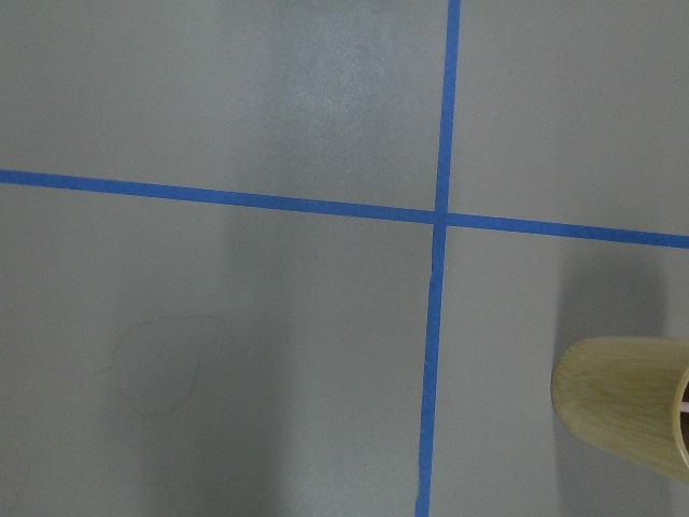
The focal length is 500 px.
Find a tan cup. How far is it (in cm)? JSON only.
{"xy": [618, 388], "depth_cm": 29.1}
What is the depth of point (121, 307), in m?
0.362
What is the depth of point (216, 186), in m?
0.377
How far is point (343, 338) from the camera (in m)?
0.368
